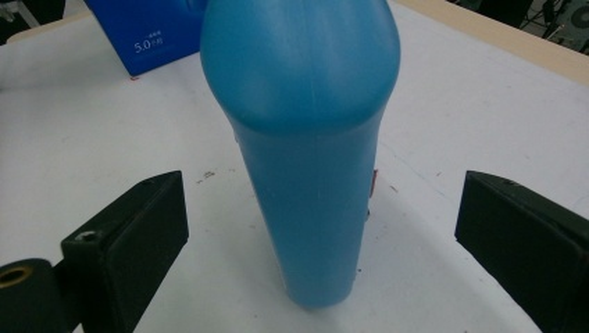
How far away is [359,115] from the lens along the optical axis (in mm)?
66

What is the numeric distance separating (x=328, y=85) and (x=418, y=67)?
30.6 cm

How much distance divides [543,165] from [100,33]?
1.810 ft

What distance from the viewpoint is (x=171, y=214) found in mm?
85

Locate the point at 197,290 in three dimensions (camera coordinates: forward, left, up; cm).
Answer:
(19.6, 6.3, -8.1)

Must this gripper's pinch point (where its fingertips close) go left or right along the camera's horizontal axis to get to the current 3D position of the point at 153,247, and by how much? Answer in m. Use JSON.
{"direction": "left", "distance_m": 0.044}

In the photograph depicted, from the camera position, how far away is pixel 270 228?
0.371 ft

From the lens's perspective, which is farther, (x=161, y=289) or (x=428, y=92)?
(x=428, y=92)

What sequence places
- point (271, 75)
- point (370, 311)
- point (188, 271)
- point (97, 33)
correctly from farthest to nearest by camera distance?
point (97, 33) > point (188, 271) > point (370, 311) > point (271, 75)

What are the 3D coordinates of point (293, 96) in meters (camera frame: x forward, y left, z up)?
(0.063, 0.000, 0.014)

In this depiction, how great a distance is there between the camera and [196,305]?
190 millimetres

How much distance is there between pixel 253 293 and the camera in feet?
0.629

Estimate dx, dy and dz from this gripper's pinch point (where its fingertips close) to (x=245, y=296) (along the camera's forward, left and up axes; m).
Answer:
(0.079, 0.040, -0.076)

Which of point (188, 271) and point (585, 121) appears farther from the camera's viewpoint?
point (585, 121)

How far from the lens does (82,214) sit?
24.0cm

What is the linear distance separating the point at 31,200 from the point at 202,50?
0.910 ft

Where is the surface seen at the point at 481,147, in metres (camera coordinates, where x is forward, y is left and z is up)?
(0.250, -0.156, 0.015)

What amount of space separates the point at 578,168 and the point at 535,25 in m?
1.490

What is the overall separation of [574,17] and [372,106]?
5.130ft

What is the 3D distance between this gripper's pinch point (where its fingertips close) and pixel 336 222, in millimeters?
17

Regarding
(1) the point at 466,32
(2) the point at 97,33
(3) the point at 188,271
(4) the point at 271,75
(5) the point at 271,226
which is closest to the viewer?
(4) the point at 271,75

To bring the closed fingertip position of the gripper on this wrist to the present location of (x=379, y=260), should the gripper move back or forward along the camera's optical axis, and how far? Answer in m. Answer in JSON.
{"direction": "forward", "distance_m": 0.086}

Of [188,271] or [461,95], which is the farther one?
[461,95]

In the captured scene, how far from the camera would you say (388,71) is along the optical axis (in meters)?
0.067

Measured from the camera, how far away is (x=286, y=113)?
0.064 metres

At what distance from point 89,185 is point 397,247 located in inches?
10.06

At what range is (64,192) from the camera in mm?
257
